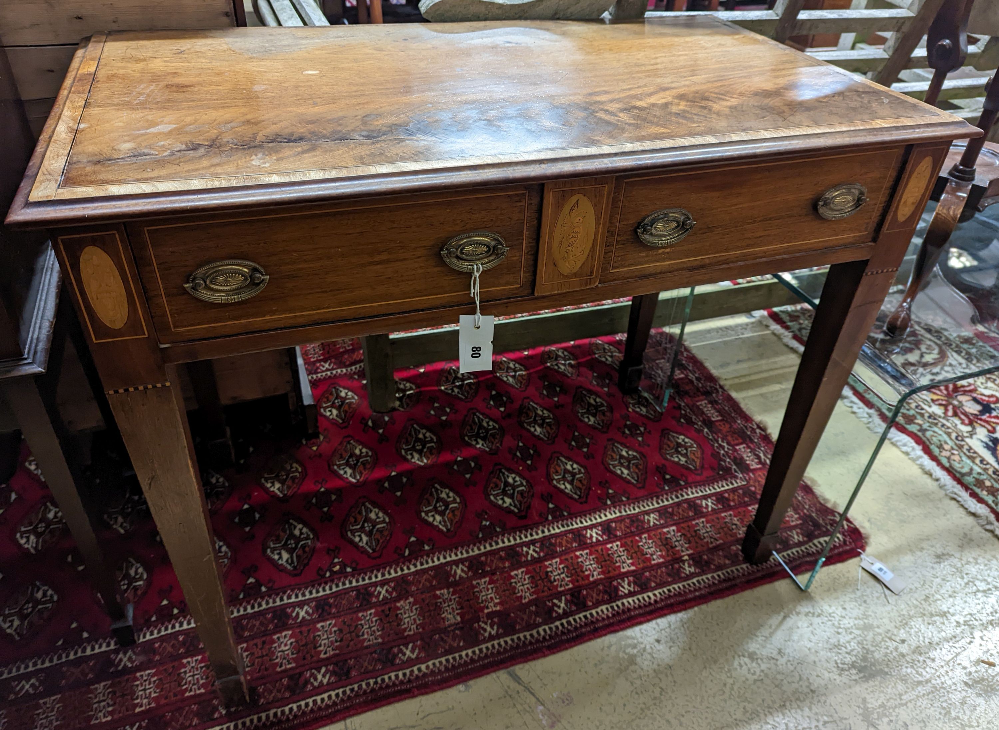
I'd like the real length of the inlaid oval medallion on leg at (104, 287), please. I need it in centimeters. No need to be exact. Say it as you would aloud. eight centimetres
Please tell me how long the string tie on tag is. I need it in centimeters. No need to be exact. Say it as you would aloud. seven centimetres
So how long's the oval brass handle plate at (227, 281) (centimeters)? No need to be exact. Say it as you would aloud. eight centimetres
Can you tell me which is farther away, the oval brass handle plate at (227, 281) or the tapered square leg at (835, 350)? the tapered square leg
